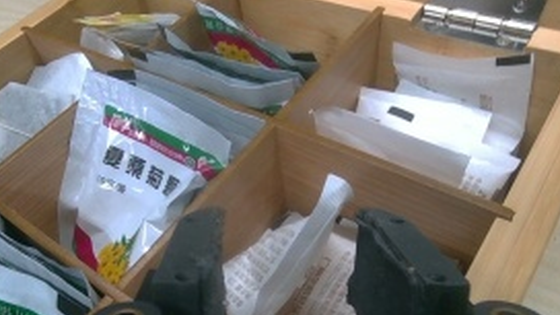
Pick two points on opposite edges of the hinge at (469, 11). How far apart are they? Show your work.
Physical size ≈ 3.7 cm
Edges: (427, 4), (536, 22)
Size in pixels = √((536 − 427)² + (22 − 4)²) = 110 px
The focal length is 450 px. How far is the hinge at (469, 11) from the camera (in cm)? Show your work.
Depth = focal length × physical size / size in pixels = 450 × 3.7 / 110 = 15.1 cm
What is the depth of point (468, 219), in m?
0.117
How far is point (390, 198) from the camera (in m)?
0.132
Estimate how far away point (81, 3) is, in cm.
21.6
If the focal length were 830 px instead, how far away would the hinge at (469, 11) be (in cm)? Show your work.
Depth = focal length × physical size / size in pixels = 830 × 3.7 / 110 = 27.9 cm
